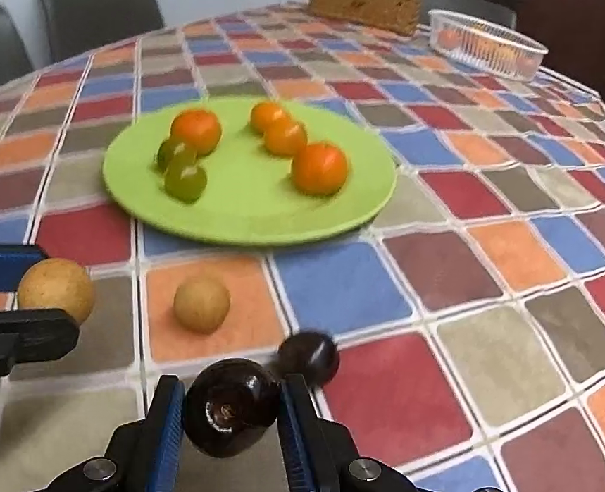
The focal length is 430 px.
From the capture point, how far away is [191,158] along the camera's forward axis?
30.2 centimetres

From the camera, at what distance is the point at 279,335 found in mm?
215

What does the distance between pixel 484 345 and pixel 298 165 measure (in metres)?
0.168

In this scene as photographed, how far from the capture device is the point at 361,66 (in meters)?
0.609

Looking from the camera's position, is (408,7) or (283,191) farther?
(408,7)

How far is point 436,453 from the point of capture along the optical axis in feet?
0.570

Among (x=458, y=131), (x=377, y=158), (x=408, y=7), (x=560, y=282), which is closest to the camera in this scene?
(x=560, y=282)

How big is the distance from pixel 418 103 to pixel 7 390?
50.8 cm

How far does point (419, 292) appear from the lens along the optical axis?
25.2 cm

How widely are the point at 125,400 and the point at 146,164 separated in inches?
7.46

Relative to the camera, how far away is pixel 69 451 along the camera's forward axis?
0.488 feet

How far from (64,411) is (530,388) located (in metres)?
0.236

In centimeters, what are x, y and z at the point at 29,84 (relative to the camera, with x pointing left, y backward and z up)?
(36.7, -48.7, 23.4)

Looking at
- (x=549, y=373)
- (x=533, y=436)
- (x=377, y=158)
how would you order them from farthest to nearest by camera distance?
1. (x=377, y=158)
2. (x=549, y=373)
3. (x=533, y=436)

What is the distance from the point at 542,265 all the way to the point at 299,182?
19.1 centimetres

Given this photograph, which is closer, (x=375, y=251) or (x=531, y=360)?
(x=531, y=360)

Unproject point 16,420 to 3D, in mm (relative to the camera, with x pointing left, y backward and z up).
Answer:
(126, -153, -79)

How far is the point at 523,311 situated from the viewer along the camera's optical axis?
252 mm

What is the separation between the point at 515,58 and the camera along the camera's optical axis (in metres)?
0.710

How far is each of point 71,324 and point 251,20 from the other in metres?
0.876

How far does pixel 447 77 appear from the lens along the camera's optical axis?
63.6 cm

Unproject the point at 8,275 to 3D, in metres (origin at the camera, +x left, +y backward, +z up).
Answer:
(0.104, -0.129, -0.009)

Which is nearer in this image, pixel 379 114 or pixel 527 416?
pixel 527 416
